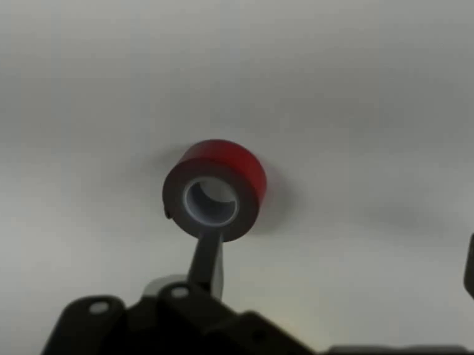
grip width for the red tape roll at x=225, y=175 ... 51 mm
